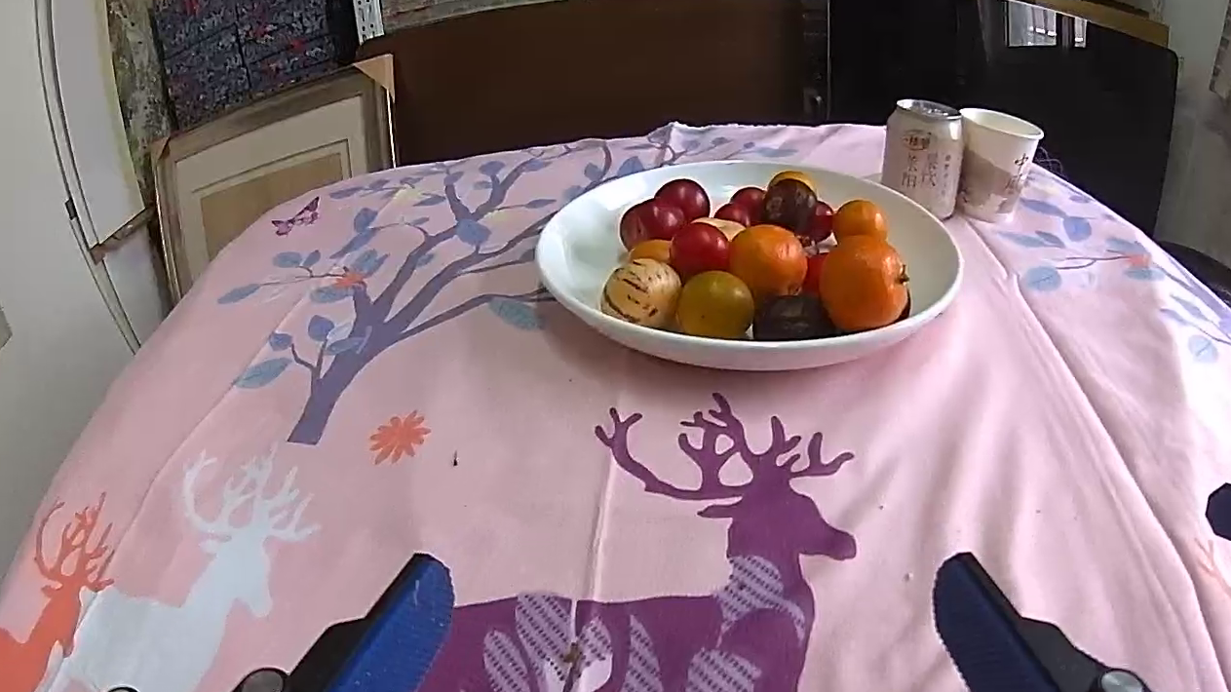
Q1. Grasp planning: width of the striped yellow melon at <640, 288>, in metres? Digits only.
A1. 0.03

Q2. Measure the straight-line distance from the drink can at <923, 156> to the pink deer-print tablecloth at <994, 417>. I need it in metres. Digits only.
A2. 0.24

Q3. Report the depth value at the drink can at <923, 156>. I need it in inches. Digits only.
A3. 16

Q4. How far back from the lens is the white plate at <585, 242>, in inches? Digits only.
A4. 15

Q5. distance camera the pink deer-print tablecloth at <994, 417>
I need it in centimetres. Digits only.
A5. 27

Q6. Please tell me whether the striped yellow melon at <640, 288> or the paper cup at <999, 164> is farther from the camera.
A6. paper cup

